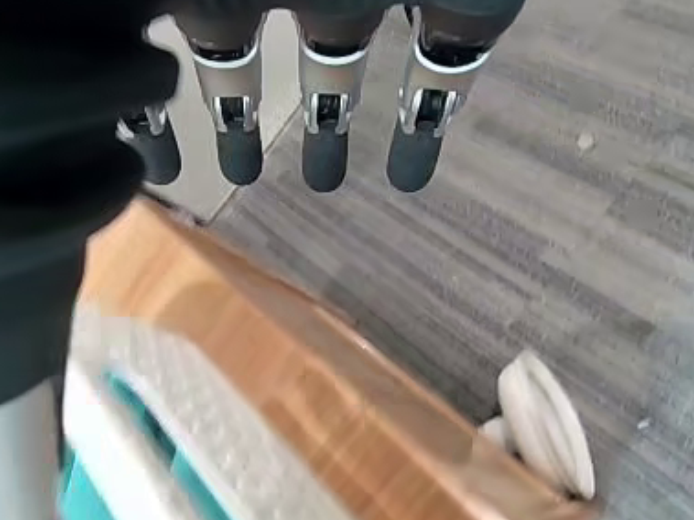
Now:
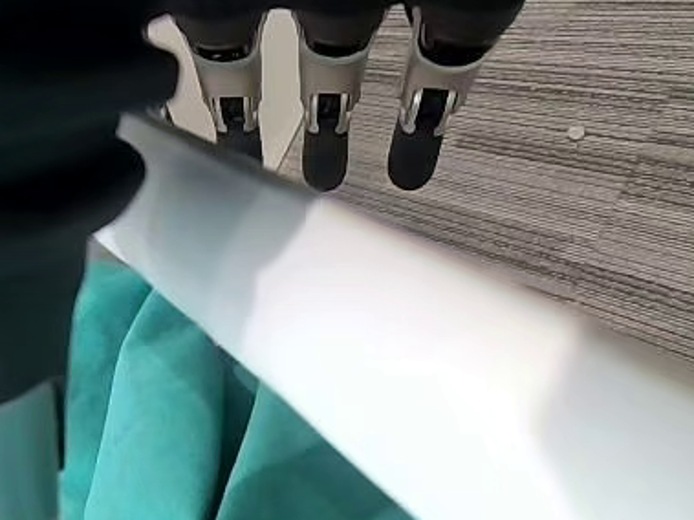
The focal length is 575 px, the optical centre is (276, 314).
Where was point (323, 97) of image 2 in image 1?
on the gripper
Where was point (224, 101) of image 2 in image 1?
on the gripper
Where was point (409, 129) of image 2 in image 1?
on the gripper
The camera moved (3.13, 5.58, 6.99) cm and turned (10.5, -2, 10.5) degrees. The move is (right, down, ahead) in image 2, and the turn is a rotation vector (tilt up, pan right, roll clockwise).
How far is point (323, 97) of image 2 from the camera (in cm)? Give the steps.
Match in image 1: it moves with the camera, so can't triangulate
Estimated depth ≈ 15.5 cm
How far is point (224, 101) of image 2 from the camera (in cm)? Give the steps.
Match in image 1: it moves with the camera, so can't triangulate
Estimated depth ≈ 13.8 cm
